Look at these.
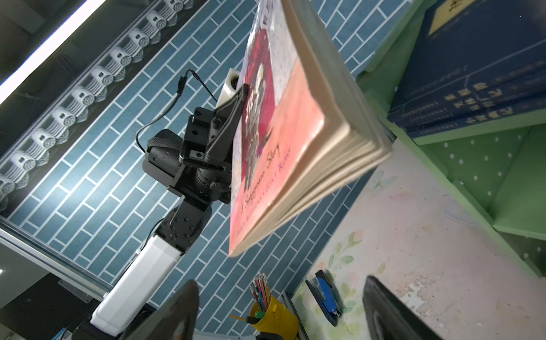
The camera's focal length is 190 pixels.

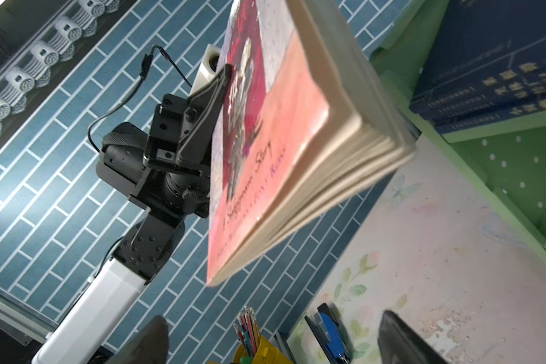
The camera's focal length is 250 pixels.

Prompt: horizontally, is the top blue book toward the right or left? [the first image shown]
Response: right

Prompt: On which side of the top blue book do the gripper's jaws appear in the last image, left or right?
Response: left

